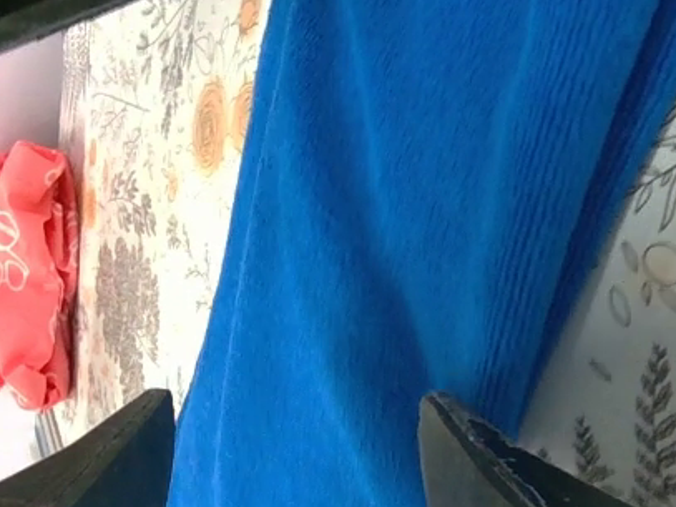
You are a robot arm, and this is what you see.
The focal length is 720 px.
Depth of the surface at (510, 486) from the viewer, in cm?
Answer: 9.2
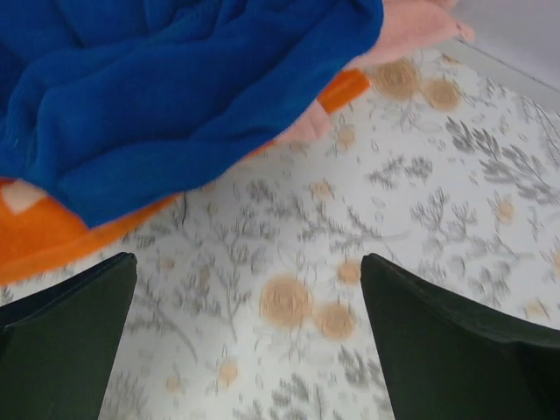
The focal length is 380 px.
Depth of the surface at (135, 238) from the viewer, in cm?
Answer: 28.4
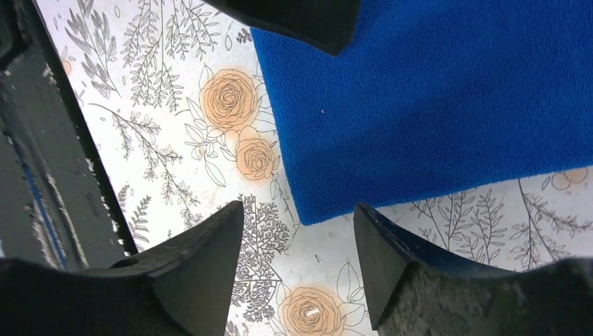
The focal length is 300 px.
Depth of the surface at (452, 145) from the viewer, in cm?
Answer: 15.2
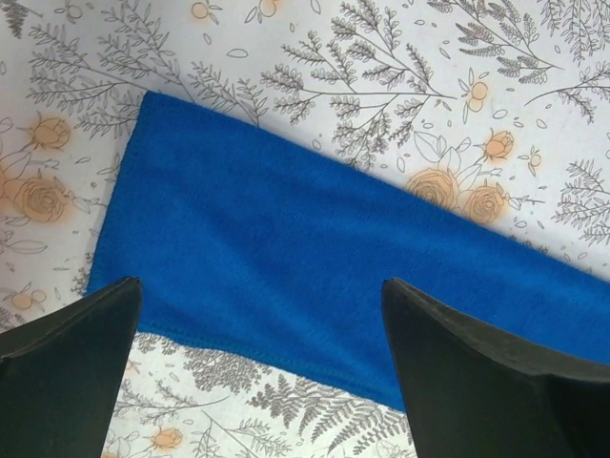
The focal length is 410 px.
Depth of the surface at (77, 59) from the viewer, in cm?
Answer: 21.0
